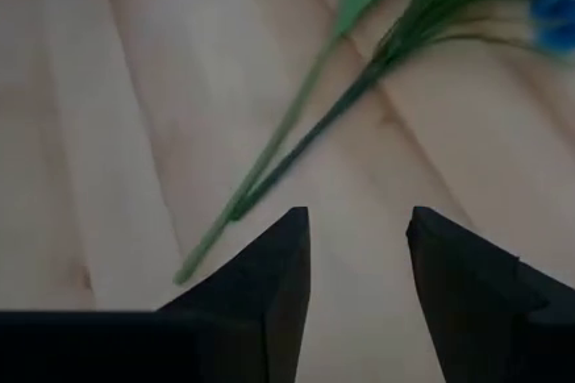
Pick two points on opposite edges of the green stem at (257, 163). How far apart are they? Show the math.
True size ≈ 17.1 cm
Endpoints: (181, 283), (341, 35)
Size in the image = √((341 - 181)² + (283 - 35)²) = 295 px
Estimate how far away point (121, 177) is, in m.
0.24
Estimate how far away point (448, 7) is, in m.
0.27
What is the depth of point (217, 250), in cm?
21.4
